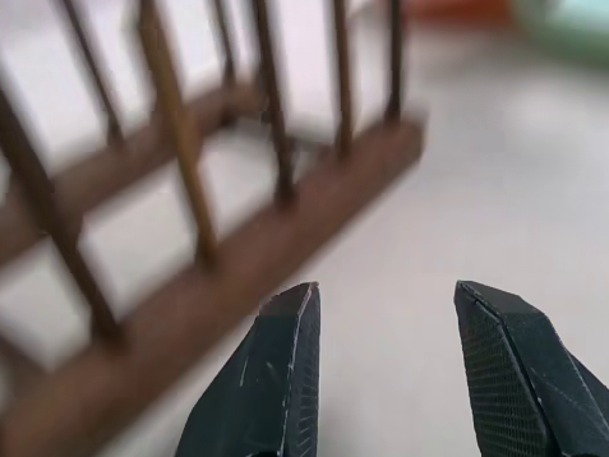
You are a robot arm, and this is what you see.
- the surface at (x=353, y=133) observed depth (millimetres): 198
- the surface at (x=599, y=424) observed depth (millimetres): 57
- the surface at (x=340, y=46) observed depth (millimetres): 180
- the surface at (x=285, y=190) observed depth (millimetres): 179
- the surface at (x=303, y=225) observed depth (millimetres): 184
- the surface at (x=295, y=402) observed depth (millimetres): 67
